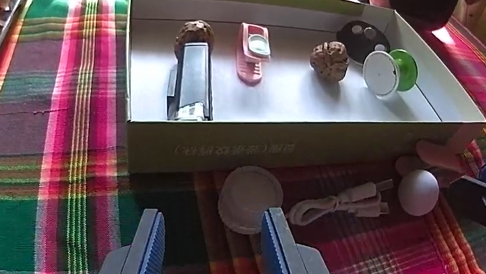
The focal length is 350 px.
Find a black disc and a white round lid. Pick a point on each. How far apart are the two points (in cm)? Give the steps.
Black disc: at (361, 39), depth ≈ 26.3 cm
White round lid: at (249, 198), depth ≈ 14.9 cm
Gap across the image ≈ 14.9 cm
Depth gap = 26.3 - 14.9 = 11.4 cm
Straight-line distance = √(gap across the image² + depth gap²) = √(14.9² + 11.4²) = 18.8 cm
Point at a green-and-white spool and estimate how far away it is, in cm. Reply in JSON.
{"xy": [389, 73], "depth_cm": 22.6}
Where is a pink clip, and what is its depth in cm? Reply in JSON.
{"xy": [253, 53], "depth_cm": 21.4}
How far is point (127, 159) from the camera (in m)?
0.171
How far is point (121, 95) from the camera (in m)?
0.201
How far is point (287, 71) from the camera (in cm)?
24.3
